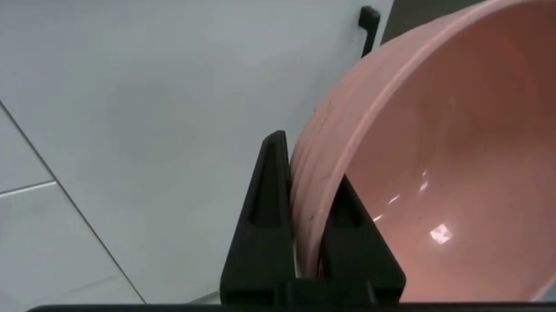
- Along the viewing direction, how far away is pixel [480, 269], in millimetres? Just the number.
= 148
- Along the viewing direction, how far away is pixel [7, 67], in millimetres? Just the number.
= 236
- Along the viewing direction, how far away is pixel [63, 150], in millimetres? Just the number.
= 300
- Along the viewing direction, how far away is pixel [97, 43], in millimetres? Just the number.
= 253
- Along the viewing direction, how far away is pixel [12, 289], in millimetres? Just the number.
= 389
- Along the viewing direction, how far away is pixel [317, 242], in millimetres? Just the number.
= 77
